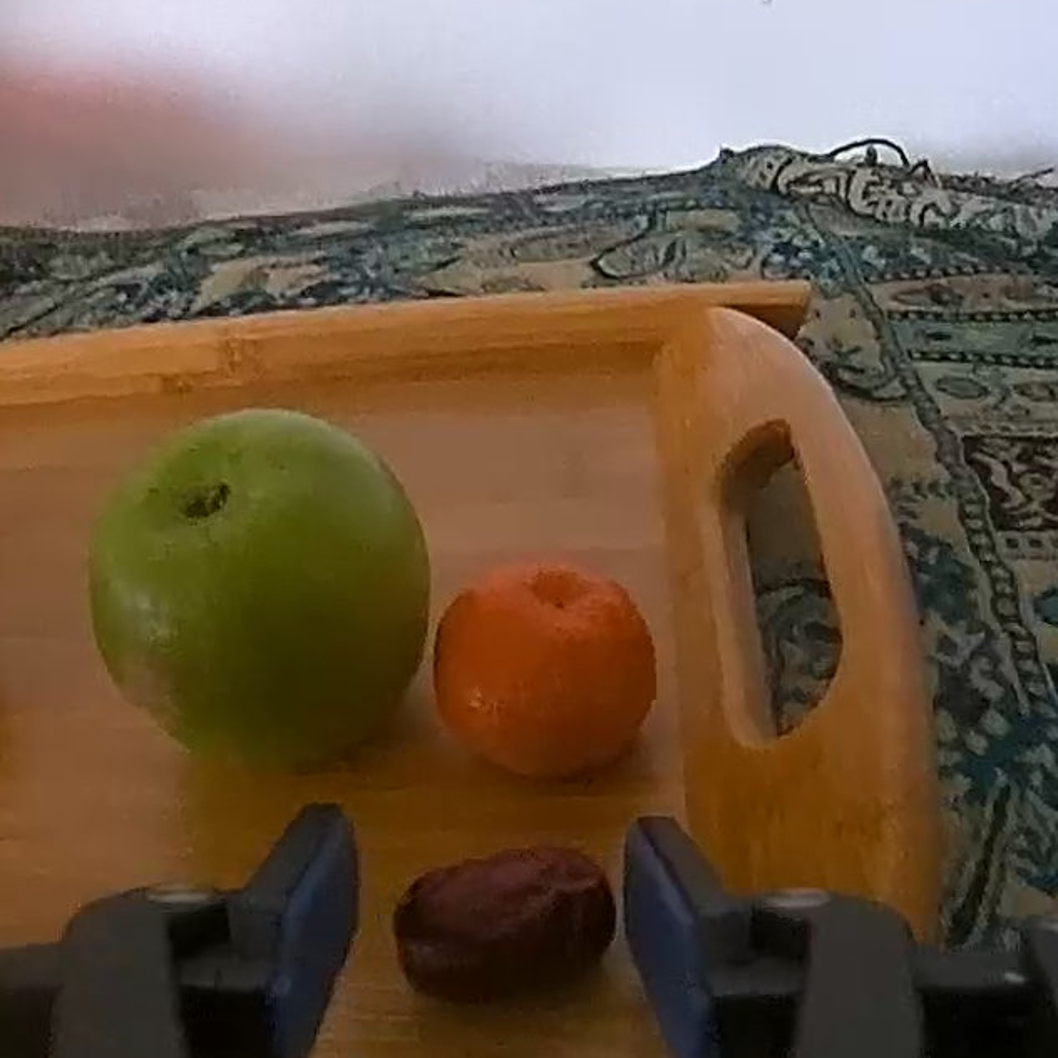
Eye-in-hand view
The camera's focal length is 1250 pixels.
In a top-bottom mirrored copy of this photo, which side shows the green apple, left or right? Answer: left
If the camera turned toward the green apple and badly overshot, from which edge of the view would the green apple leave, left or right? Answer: right
